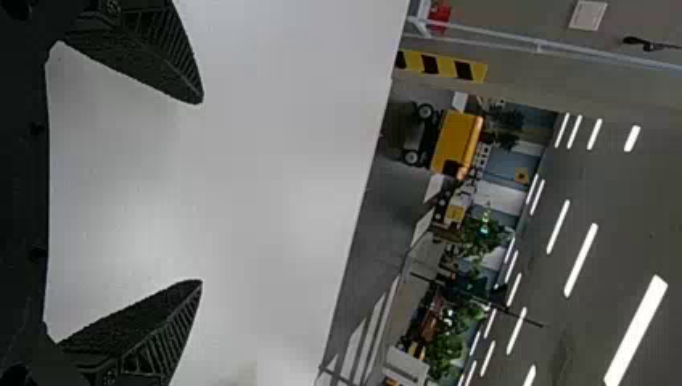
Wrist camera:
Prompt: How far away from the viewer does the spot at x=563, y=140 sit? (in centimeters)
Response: 938.5 cm

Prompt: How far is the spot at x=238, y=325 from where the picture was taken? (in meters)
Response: 0.346 m

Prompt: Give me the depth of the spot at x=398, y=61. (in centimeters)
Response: 204.4 cm

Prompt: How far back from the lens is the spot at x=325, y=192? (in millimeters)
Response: 436 mm

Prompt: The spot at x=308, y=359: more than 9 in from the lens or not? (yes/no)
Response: yes

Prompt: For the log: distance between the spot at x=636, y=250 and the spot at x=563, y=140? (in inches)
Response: 254.4 in

